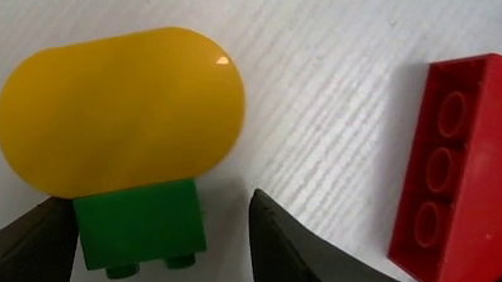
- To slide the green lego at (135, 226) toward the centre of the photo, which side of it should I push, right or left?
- Left
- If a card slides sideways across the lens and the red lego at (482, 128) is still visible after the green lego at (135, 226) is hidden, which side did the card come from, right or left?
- Left
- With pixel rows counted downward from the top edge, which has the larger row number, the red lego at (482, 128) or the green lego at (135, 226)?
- The green lego
